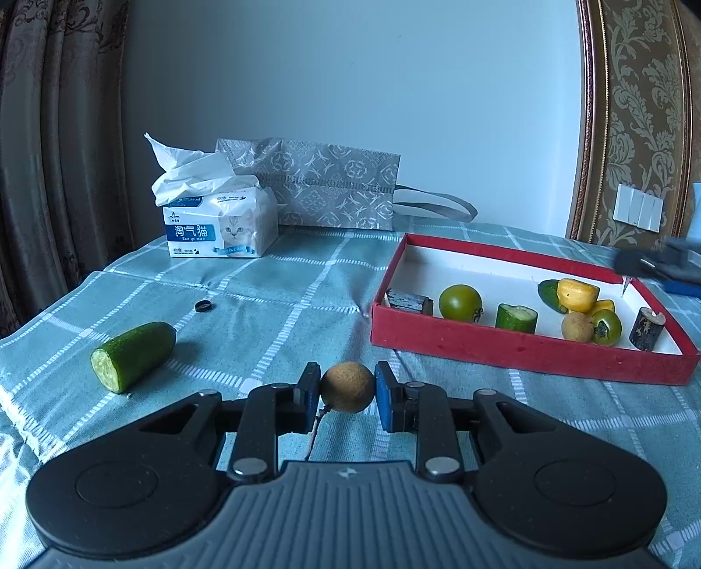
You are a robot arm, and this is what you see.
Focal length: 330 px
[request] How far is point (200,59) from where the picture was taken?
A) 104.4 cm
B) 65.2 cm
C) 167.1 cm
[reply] B)
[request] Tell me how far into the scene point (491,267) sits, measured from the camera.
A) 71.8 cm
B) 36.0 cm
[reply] B)
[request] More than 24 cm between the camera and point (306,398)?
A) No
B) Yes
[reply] A)
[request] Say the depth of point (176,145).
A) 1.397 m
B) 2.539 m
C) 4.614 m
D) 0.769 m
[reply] D)
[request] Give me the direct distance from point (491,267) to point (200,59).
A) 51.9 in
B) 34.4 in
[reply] B)
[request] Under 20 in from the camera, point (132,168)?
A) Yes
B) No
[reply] B)
